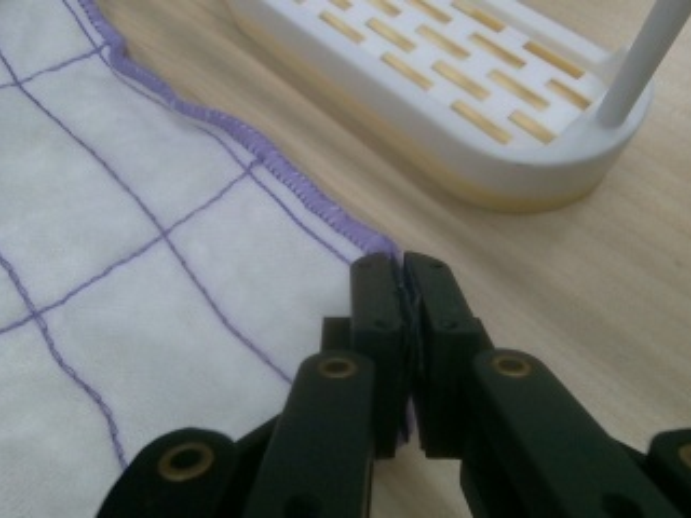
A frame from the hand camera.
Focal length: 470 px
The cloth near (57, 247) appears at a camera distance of 15.1 centimetres.
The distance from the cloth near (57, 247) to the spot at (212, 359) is 6.7 centimetres.
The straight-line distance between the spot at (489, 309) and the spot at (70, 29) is 20.2 centimetres.
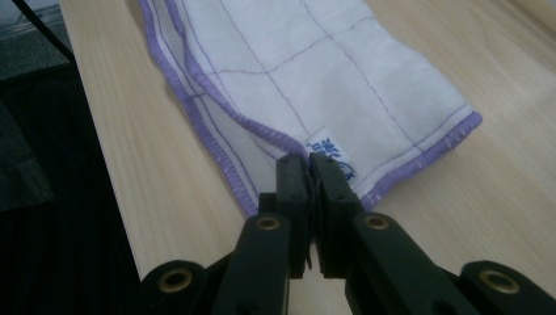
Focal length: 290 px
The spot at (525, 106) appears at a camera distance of 16.7 centimetres.
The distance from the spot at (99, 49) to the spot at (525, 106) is 25.8 centimetres.
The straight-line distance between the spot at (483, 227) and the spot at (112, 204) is 24.2 centimetres.
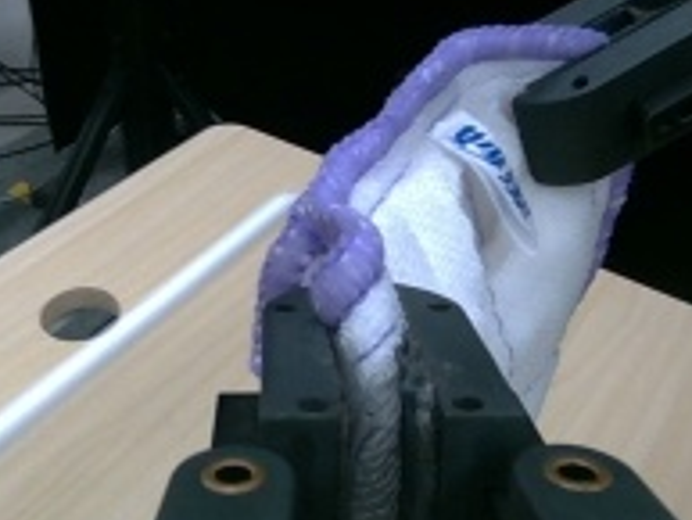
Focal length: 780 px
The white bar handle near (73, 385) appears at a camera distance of 42.1 centimetres.
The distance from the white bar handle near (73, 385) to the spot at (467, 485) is 38.8 centimetres.
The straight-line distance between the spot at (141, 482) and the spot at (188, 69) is 119.2 centimetres.
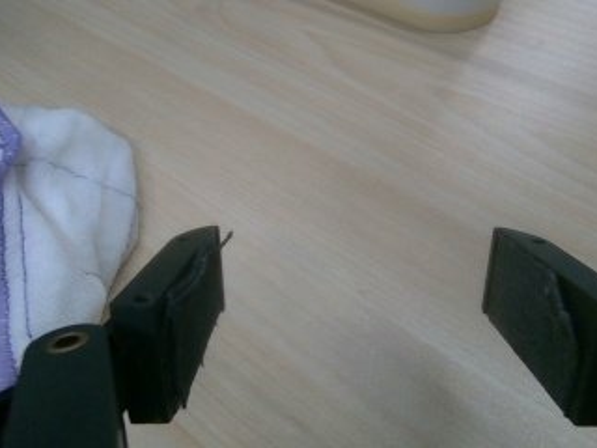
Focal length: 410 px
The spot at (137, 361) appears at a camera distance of 6.7 centimetres.
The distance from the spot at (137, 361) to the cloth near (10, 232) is 9.9 centimetres.
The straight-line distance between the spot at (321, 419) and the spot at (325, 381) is 1.1 centimetres.
